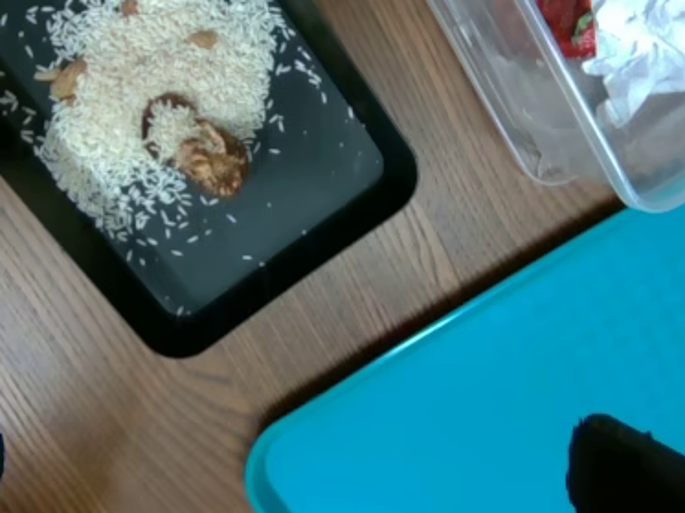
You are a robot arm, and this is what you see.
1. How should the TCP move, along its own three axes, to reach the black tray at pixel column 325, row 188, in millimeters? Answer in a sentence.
The gripper should go 22 millimeters to the right, 68 millimeters down and 268 millimeters forward.
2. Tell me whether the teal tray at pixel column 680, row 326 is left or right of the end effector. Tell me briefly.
I'd say right.
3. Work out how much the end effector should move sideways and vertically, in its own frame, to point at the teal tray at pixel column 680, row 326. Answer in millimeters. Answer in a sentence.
Move the gripper 268 millimeters to the right and 168 millimeters down.
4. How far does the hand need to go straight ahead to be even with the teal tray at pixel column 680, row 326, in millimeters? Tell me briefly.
About 265 millimeters along the axis.
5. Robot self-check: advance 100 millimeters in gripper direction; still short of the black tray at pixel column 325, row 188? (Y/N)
Y
